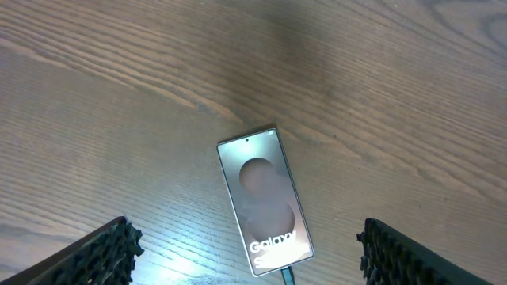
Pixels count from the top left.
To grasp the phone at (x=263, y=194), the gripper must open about 0.08 m.
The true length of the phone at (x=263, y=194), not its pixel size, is 0.16 m.
